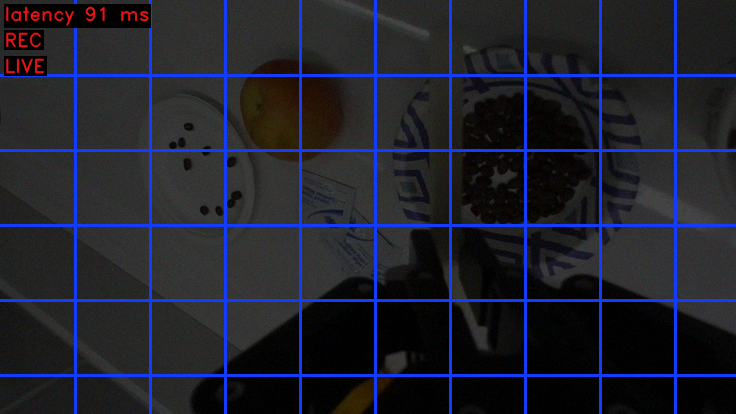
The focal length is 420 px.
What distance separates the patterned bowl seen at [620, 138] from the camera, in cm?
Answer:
23.7
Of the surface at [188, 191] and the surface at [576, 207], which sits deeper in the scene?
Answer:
surface at [188, 191]
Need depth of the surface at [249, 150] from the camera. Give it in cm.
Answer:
40.2
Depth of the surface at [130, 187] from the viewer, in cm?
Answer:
50.3
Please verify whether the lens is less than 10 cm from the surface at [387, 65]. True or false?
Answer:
False.
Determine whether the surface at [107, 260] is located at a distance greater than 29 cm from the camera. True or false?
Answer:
True.
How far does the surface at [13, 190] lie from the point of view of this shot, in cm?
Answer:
63.1
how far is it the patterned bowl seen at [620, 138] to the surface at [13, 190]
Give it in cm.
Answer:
78.1
